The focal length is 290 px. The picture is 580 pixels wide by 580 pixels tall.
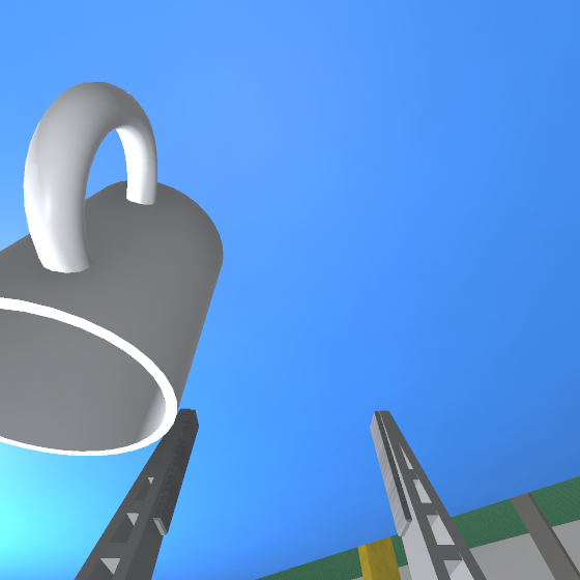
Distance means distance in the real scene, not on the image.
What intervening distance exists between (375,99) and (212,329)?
14.1 centimetres

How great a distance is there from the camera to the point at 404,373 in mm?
206

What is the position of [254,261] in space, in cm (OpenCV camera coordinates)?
(-1.8, -1.5, 14.8)

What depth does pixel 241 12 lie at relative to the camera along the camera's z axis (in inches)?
3.71

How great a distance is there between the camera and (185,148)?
117mm

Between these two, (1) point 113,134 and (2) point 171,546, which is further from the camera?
(2) point 171,546

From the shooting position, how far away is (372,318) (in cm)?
17.4

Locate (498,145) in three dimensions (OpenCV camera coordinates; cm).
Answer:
(8.7, -6.0, 12.0)

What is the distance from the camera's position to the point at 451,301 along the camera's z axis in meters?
0.169

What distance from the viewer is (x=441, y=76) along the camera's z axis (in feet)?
0.348

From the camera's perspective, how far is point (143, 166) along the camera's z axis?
97 millimetres

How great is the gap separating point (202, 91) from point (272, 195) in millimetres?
45

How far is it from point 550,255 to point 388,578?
2068 mm

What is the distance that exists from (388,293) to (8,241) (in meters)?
0.194

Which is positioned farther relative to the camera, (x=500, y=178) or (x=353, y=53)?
(x=500, y=178)

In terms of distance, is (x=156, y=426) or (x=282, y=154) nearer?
(x=156, y=426)

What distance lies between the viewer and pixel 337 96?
109 mm

